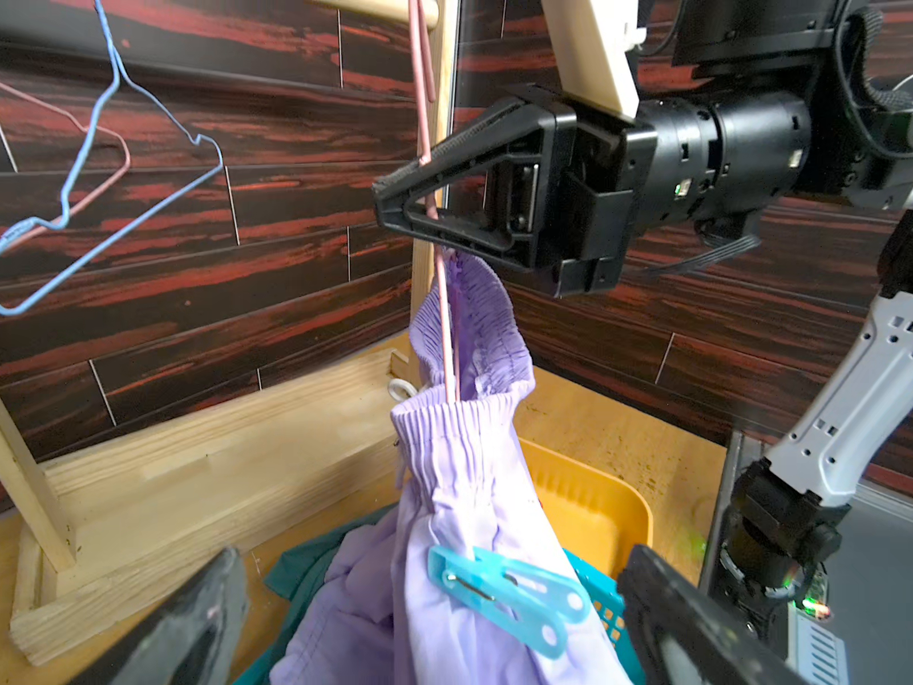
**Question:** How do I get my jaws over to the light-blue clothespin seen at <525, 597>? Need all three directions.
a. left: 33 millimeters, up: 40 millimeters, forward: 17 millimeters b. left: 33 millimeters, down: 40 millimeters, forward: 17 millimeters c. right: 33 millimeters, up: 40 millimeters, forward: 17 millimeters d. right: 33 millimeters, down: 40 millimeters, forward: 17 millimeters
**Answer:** d

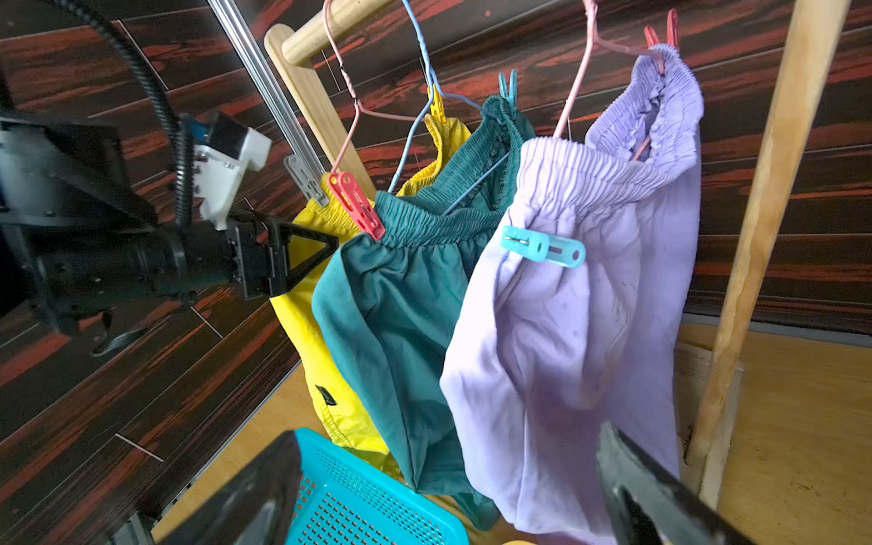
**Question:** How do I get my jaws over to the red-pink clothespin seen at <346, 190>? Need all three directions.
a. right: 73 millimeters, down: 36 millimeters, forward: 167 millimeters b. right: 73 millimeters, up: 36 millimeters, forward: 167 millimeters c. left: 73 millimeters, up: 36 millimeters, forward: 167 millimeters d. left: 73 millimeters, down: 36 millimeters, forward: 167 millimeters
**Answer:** c

